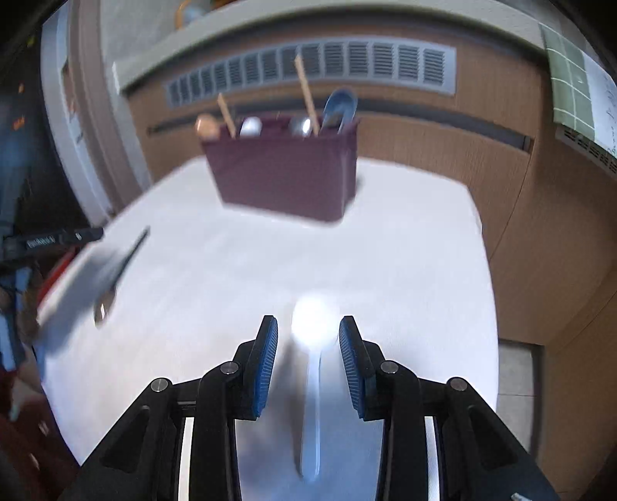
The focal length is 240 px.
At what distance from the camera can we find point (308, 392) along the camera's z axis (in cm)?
13.9

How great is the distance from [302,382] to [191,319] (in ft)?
0.363

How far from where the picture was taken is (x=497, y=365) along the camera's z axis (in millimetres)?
127

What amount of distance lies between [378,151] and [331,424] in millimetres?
381

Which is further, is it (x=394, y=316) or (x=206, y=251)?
(x=206, y=251)

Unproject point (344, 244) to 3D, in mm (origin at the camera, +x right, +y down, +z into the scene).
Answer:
(38, -16, 235)

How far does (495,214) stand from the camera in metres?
0.320

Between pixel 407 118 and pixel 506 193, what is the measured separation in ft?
0.700

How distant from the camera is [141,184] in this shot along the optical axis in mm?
585

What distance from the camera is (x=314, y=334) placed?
0.170 m

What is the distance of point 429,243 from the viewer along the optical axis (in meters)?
0.226

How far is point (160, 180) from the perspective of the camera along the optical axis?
1.996 feet

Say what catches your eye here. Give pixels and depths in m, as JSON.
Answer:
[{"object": "maroon utensil caddy", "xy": [283, 175], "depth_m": 0.236}, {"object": "white tabletop", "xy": [405, 239], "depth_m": 0.233}, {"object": "white spoon", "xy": [314, 328], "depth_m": 0.174}]

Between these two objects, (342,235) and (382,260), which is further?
(342,235)

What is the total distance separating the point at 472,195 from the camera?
32.3 centimetres

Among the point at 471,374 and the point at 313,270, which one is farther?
the point at 313,270

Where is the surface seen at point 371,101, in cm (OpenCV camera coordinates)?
(9.9, -24.8, 29.7)

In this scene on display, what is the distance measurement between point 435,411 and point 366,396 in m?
0.027
